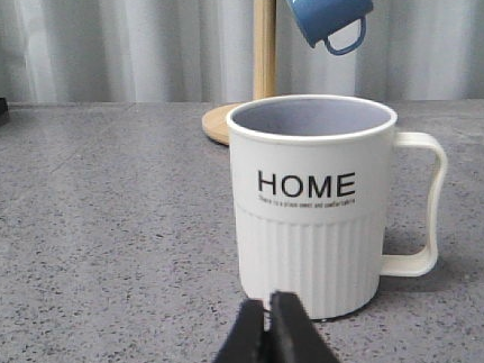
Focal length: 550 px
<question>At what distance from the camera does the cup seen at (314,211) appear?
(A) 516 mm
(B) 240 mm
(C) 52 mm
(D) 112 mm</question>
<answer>B</answer>
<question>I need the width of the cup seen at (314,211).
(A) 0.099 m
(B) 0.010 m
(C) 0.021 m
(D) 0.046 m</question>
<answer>A</answer>
